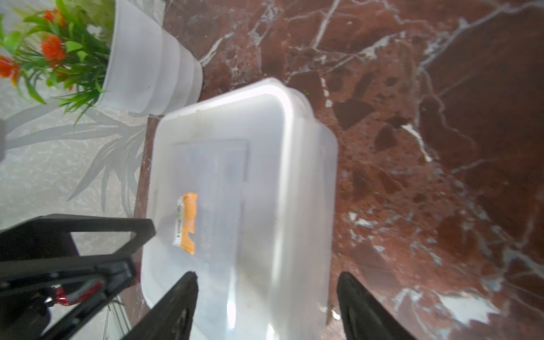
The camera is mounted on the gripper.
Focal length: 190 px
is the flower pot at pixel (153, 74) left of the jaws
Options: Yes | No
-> Yes
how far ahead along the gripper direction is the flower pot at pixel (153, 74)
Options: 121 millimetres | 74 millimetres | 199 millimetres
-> 199 millimetres
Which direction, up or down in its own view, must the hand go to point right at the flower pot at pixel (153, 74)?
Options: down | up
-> up
